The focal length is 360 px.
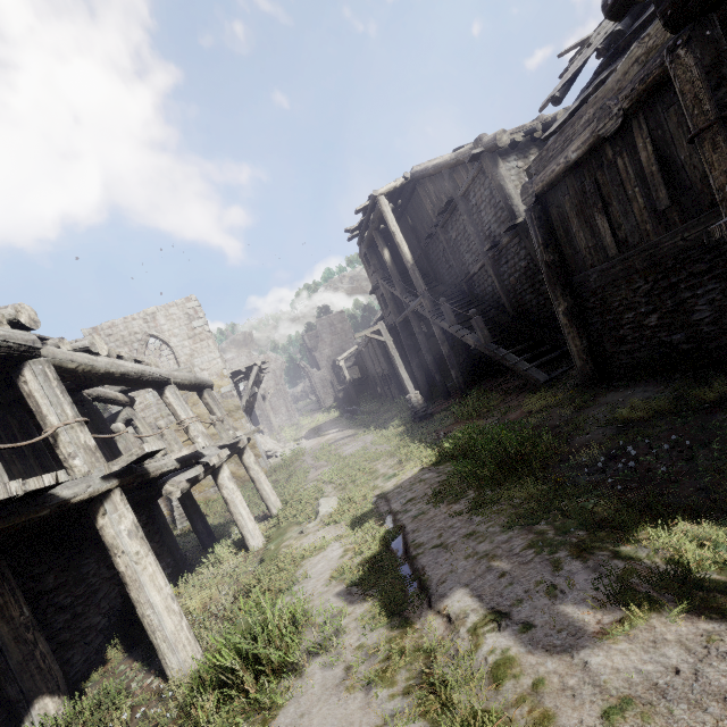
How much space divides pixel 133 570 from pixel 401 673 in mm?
3762

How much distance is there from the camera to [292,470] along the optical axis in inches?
699

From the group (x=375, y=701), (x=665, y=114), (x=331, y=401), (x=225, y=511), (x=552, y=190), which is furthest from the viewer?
(x=331, y=401)

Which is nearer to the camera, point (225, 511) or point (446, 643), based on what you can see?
point (446, 643)

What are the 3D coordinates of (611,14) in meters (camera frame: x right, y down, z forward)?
(2.54, -3.58, 3.73)

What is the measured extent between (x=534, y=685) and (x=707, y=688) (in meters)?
0.87

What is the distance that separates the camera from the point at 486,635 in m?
2.82

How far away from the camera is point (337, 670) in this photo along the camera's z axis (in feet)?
10.3

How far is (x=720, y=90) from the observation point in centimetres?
334

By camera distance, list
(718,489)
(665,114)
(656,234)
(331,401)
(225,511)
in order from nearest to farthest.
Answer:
(718,489)
(665,114)
(656,234)
(225,511)
(331,401)

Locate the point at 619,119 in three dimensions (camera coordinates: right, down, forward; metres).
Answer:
(4.39, -4.17, 6.22)

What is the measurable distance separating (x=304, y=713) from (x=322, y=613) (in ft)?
4.51

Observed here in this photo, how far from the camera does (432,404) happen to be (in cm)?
1903

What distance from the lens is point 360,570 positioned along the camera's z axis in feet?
15.3

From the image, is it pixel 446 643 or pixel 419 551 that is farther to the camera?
pixel 419 551

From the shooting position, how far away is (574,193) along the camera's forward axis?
771cm

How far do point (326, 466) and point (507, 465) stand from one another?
9.87m

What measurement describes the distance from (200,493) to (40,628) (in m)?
14.8

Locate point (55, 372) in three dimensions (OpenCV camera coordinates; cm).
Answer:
(-438, 12, 516)

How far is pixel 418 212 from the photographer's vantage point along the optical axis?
740 inches

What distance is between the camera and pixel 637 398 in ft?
22.2

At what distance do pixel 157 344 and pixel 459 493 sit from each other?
84.8 feet

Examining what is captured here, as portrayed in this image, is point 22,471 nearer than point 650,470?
No
